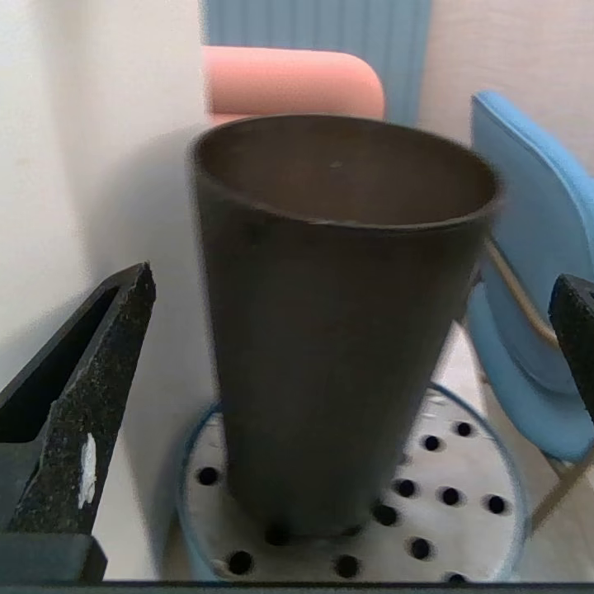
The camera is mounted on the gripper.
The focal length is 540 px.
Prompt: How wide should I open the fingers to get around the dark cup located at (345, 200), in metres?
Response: About 0.068 m across.

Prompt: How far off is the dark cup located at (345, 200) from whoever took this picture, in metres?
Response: I'd estimate 0.175 m.

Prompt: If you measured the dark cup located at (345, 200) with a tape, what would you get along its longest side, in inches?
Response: I'd guess 4.9 in.

